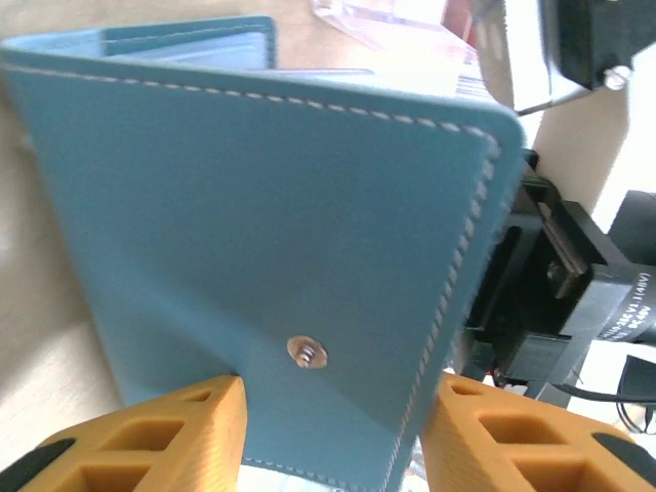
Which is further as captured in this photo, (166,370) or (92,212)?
(166,370)

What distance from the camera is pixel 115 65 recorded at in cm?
5.6

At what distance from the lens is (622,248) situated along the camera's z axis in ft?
0.41

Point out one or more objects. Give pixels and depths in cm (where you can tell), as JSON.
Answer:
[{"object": "clear plastic case", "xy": [379, 18]}, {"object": "small snap", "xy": [306, 352], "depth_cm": 8.0}]

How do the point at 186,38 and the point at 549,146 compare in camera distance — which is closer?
the point at 186,38

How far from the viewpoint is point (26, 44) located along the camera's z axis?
2.66 inches

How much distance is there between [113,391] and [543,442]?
4.27 inches

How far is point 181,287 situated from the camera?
0.08 meters

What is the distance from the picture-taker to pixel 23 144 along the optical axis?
7.3 cm

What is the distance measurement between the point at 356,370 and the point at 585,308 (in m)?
0.06

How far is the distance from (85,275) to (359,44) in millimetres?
176

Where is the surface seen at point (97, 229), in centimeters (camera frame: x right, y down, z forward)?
(-4.2, -0.3, 7.4)

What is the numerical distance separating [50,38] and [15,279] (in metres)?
0.05

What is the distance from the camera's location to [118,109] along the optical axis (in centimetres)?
6.0

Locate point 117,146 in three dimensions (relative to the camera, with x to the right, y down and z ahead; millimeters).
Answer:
(-33, -16, 63)

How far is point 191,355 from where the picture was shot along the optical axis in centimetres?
8.8

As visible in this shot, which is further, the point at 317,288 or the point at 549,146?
the point at 549,146

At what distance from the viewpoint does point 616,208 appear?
113 mm
